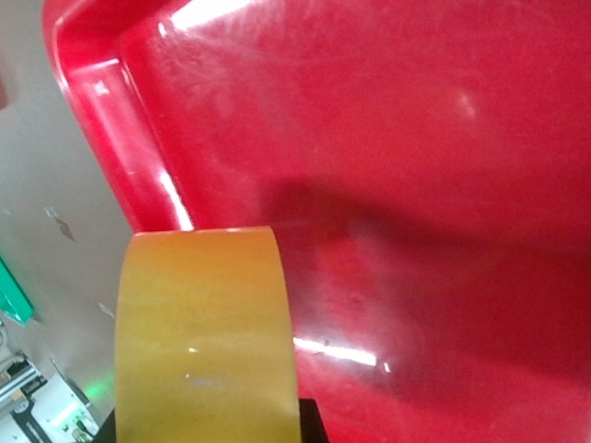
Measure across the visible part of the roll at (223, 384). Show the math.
Actual size ≈ 4.8 cm
Edge pixels: (115, 393), (296, 378)
Size in the image = √((296 - 115)² + (393 - 378)²) = 182 px
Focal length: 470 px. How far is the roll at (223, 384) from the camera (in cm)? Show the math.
Distance = focal length × actual size / size in the image = 470 × 4.8 / 182 = 12.4 cm
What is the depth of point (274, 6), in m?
0.162
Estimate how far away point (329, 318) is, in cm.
23.7
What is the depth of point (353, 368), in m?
0.245
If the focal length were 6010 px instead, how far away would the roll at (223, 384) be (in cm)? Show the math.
Distance = focal length × actual size / size in the image = 6010 × 4.8 / 182 = 158.5 cm
